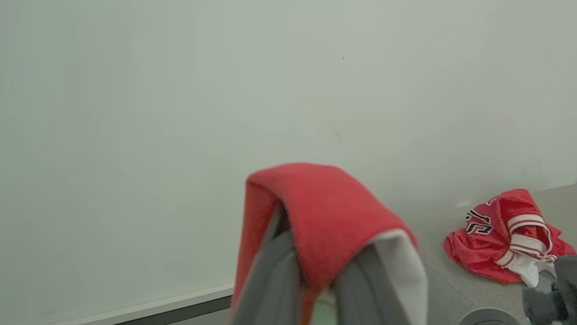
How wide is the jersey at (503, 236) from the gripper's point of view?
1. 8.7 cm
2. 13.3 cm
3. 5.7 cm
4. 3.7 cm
2. 13.3 cm
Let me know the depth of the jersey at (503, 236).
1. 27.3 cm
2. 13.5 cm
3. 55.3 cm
3. 55.3 cm
